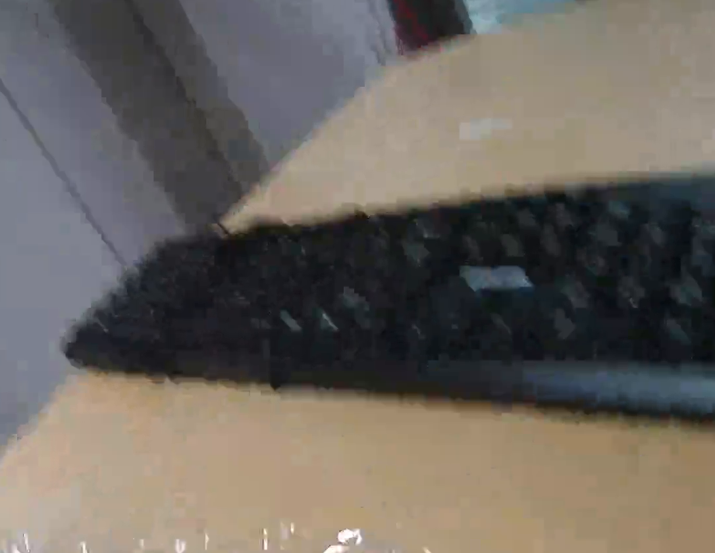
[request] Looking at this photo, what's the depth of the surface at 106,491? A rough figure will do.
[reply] 12 in
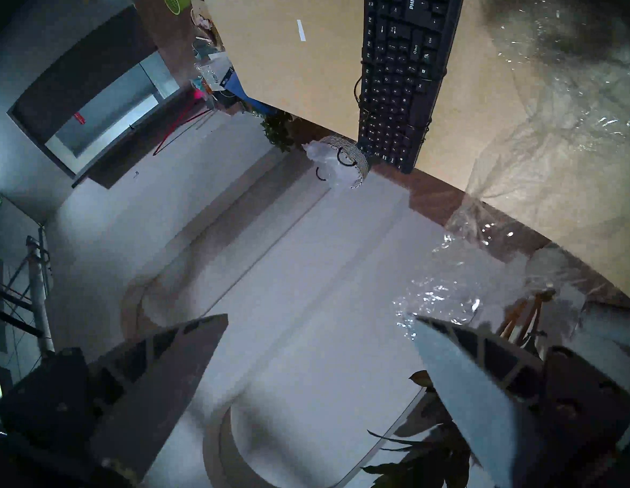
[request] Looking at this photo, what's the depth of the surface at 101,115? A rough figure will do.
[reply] 174 in
